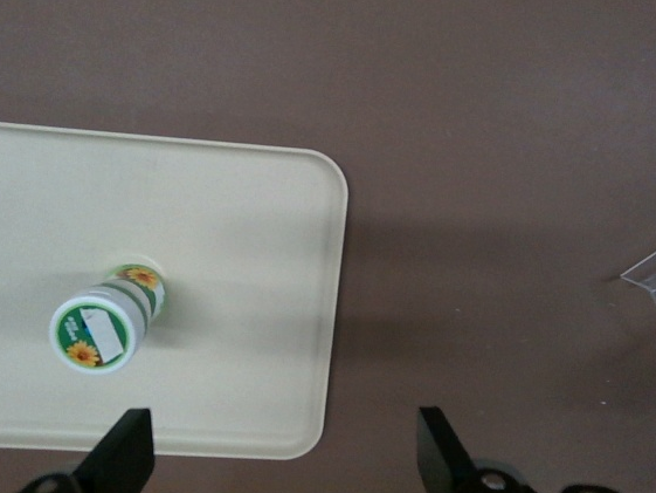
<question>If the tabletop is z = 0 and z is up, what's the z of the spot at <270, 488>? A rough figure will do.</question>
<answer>Its height is 0 mm.</answer>
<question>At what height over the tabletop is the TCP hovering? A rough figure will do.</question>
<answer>I'd estimate 218 mm.</answer>
